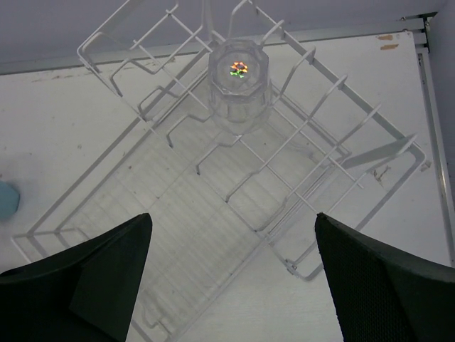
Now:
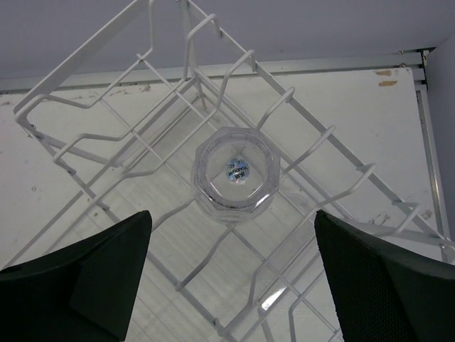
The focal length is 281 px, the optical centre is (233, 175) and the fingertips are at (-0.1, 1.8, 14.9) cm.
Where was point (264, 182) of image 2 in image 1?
[259, 78]
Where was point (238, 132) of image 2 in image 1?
[240, 44]
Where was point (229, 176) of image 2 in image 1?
[234, 74]
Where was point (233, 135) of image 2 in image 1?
[235, 47]
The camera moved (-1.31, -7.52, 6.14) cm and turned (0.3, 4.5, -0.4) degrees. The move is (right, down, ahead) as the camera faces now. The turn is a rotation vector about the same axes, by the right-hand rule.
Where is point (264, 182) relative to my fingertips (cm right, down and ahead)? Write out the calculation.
Match in image 1: (259, 78)
Lens distortion: small
Corrected for the turn = (259, 78) rotated by (-0.3, -4.5, 0.4) degrees = (237, 80)
Disparity in y = 80 - 182 = -102 px
Pixels from centre = 80 - 175 = -95 px
Depth = (focal length * move down - pixels from centre * move ahead) / disparity = (281 * (-7.52) - (-95) * 6.14) / (-102) = (-2113.12 - (-583.3)) / (-102) = -1529.82 / (-102) = 15.0 cm
Right of the camera = (x - centre x) * depth / focal length = (264 - 233) * 15.0 / 281 = 1.7 cm
Down from the camera = (y - centre y) * depth / focal length = (182 - 175) * 15.0 / 281 = 0.4 cm
Offset = (right, down, depth) - fingertips = (1.7, 0.4, 15.0) - (-0.1, 1.8, 14.9) = (1.8, -1.4, 0.1) cm
Between the fingers? maybe
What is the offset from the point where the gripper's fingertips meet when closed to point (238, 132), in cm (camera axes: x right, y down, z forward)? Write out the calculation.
Match in image 1: (240, 44)
Lens distortion: small
Corrected for the turn = (240, 44) rotated by (-0.3, -4.5, 0.4) degrees = (219, 46)
Disparity in y = 46 - 132 = -86 px
Pixels from centre = 46 - 175 = -129 px
Depth = (focal length * move down - pixels from centre * move ahead) / disparity = (281 * (-7.52) - (-129) * 6.14) / (-86) = (-2113.12 - (-792.06)) / (-86) = -1321.06 / (-86) = 15.4 cm
Right of the camera = (x - centre x) * depth / focal length = (238 - 233) * 15.4 / 281 = 0.3 cm
Down from the camera = (y - centre y) * depth / focal length = (132 - 175) * 15.4 / 281 = -2.4 cm
Offset = (right, down, depth) - fingertips = (0.3, -2.4, 15.4) - (-0.1, 1.8, 14.9) = (0.4, -4.2, 0.5) cm
Between the fingers? no
